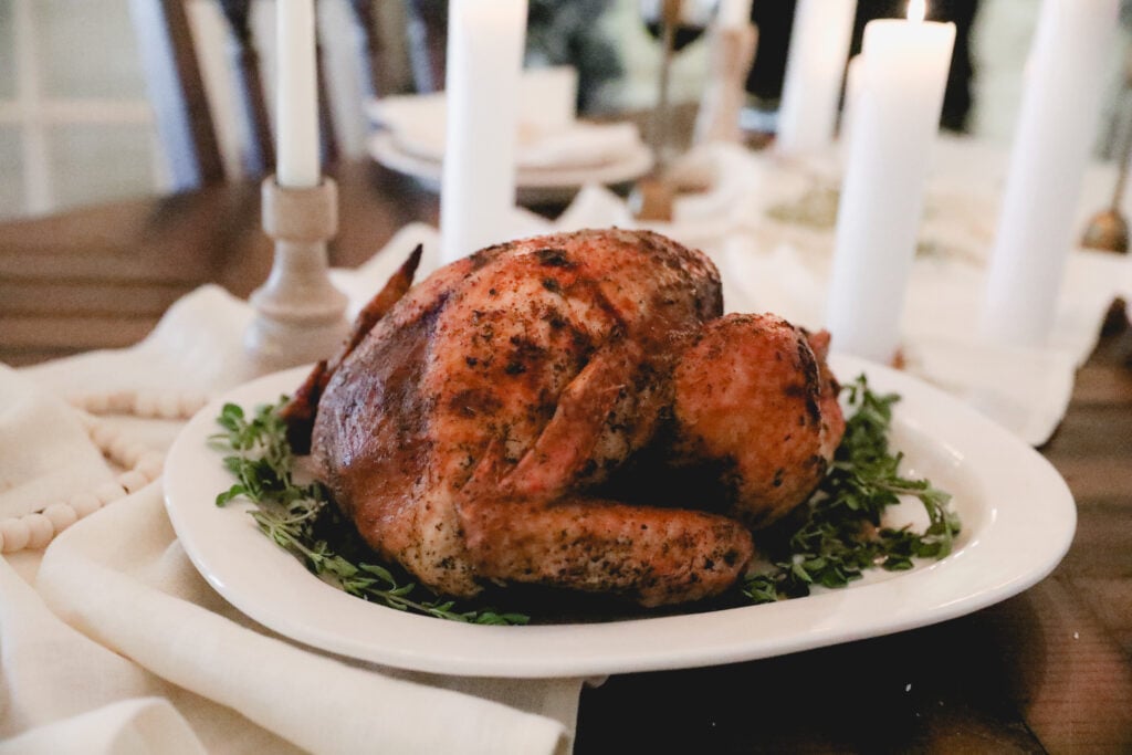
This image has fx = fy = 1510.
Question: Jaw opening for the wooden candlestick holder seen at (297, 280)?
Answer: ~0.057 metres

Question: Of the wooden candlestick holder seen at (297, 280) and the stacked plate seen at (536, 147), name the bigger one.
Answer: The stacked plate

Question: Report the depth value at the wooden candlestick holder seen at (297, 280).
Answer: ~1.002 metres

